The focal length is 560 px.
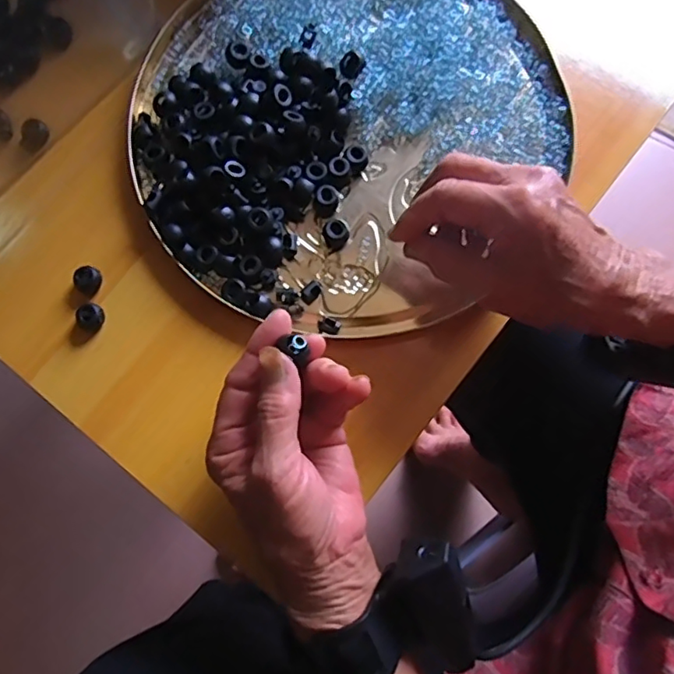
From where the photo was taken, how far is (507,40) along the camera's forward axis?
0.413 m

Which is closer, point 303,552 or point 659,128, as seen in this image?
point 303,552

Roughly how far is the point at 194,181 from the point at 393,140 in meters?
0.140

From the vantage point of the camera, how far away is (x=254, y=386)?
0.289 meters

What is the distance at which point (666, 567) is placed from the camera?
13.97 inches

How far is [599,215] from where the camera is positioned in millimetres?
1080

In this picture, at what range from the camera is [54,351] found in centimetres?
35.6

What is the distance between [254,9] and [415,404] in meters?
0.305

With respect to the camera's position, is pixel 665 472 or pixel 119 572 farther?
pixel 119 572

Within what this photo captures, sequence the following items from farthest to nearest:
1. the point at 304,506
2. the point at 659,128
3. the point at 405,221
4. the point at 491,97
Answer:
the point at 659,128 → the point at 491,97 → the point at 405,221 → the point at 304,506

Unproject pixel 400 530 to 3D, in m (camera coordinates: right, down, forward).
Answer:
(0.094, 0.290, 0.829)

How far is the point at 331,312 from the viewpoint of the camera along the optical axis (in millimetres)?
369

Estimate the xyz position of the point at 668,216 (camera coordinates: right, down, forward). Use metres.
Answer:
(0.583, -0.211, 1.033)

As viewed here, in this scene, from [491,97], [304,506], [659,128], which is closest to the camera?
[304,506]

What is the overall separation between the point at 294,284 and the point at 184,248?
2.96 inches

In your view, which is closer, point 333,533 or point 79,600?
point 333,533

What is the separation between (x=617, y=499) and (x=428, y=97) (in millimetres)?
314

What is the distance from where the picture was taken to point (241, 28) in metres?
0.405

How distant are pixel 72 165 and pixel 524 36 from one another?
332mm

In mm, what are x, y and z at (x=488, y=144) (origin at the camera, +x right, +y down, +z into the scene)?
(102, -130, 393)

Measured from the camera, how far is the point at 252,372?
0.943 feet

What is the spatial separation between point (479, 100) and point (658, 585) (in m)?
0.335

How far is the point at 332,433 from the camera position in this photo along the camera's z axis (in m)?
0.312
